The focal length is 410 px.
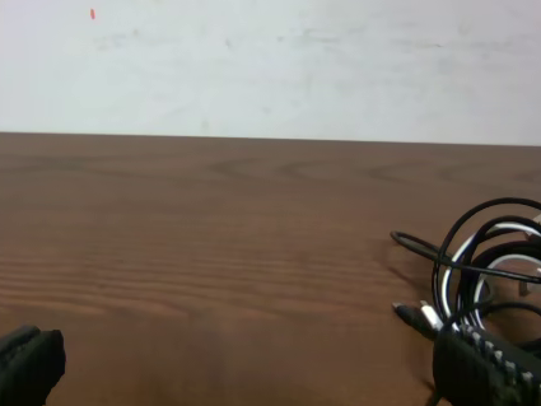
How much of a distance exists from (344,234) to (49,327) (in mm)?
273

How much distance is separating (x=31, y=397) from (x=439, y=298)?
0.287 meters

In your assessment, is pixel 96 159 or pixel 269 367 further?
pixel 96 159

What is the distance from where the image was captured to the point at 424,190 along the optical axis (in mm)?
503

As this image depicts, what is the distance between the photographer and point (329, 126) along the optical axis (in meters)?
0.609

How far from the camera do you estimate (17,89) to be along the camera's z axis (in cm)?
56.1

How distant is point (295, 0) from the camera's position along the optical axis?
0.521 meters

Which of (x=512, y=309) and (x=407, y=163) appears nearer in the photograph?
(x=512, y=309)

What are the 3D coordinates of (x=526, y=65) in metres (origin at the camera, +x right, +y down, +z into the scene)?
(0.348, -0.188, 0.577)

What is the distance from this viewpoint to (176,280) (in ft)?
1.140

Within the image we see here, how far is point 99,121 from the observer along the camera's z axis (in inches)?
23.19

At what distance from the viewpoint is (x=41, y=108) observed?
576 millimetres

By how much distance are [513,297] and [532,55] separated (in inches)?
15.07

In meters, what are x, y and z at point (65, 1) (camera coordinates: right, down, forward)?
(-0.260, -0.255, 0.508)

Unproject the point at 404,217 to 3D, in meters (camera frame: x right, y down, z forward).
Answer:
(0.143, 0.015, 0.450)

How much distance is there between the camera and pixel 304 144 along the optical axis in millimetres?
601

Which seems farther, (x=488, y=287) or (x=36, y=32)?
(x=36, y=32)

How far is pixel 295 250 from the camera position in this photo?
39.3cm

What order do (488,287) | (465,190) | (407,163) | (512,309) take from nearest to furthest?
(488,287), (512,309), (465,190), (407,163)

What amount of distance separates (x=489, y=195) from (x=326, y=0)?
311mm

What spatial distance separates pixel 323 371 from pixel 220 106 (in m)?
0.409

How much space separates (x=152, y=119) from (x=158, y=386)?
0.418 meters

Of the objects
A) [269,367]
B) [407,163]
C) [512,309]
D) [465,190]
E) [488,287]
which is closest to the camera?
[269,367]
